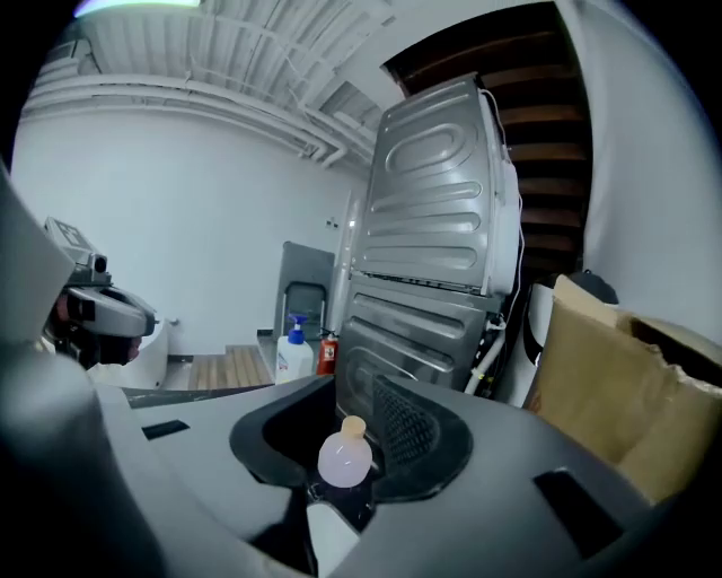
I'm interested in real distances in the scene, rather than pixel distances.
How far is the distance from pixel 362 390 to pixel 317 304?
4.818 ft

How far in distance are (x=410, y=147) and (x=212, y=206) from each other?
5.929ft

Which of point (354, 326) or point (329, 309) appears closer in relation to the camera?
point (354, 326)

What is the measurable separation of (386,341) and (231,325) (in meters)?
1.764

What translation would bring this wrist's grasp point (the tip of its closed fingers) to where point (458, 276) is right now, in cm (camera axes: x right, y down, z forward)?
(25.9, -8.9, 29.4)

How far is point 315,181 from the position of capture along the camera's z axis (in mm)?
1868

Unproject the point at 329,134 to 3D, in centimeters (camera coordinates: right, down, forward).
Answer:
(-31.0, -160.9, 140.0)

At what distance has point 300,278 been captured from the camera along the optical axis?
1782mm

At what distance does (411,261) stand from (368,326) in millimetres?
276

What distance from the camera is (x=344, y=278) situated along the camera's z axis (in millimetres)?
2253

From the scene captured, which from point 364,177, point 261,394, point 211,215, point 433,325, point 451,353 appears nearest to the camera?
point 261,394

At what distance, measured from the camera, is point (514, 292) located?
0.550m

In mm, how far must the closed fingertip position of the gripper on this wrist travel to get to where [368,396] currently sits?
588

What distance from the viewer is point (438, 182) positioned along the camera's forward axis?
44.3cm

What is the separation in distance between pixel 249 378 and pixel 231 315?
714 mm

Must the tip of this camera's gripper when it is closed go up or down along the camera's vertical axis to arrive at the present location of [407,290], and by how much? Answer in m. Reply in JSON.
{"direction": "up", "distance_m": 0.051}

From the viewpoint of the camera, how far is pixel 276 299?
1674 mm

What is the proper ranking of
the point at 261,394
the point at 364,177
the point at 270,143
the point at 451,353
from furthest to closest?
the point at 364,177 → the point at 270,143 → the point at 451,353 → the point at 261,394

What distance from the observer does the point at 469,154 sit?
36.7 cm

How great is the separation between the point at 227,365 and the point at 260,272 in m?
0.985

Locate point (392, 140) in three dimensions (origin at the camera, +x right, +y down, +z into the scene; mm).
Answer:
(136, -632, 580)

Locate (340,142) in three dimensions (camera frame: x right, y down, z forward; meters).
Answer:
(-0.210, -1.565, 1.481)

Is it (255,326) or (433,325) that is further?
(255,326)

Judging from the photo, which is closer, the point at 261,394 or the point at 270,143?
the point at 261,394

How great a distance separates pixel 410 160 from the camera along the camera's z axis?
516 mm

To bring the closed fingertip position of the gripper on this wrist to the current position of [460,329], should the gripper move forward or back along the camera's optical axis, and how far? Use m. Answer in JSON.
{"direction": "forward", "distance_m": 0.276}

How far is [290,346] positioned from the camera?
0.961 feet
